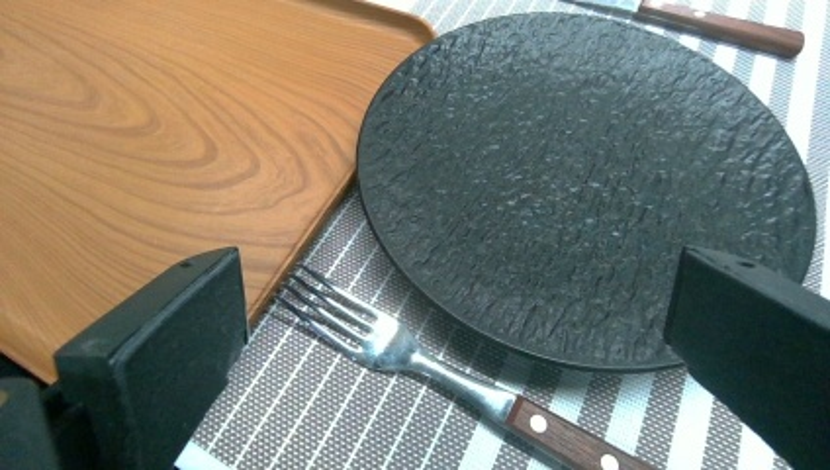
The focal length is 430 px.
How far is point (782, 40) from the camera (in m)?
0.26
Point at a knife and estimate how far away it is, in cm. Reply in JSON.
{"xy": [723, 24], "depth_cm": 26.6}
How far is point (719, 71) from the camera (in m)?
0.23
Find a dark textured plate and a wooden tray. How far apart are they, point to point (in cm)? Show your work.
Dark textured plate: at (588, 177), depth ≈ 21.0 cm
Wooden tray: at (147, 138), depth ≈ 24.0 cm
Offset in the image plane ≈ 23.9 cm
Depth offset = 24.0 - 21.0 = 3.0 cm
Distance = √(offset in the image plane² + depth offset²) = √(23.9² + 3.0²) = 24.1 cm
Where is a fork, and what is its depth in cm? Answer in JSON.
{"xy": [441, 373], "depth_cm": 17.5}
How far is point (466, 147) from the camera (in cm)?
21.8
